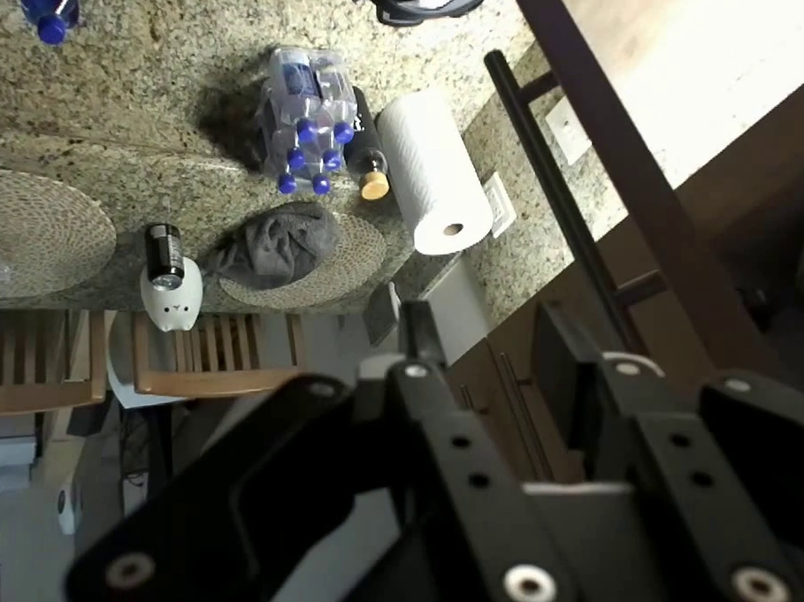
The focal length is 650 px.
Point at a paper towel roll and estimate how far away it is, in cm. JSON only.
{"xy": [442, 201], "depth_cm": 111.3}
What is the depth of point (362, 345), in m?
1.755
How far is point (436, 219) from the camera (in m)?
1.125
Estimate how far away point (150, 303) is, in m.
1.258
